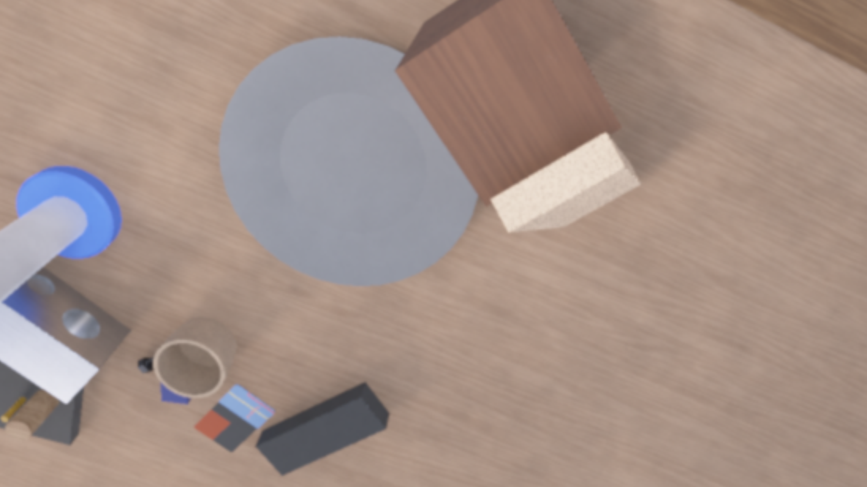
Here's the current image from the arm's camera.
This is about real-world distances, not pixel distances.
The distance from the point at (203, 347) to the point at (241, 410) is 5.1 in.
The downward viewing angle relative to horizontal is 65°.
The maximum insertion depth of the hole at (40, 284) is 0.2 in.
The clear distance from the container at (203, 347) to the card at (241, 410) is 1.1 in.
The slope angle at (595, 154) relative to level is 26°.
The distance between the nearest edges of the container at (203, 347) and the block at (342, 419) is 3.5 in.
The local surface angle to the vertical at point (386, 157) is 90°.
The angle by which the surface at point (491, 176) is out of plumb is 90°.
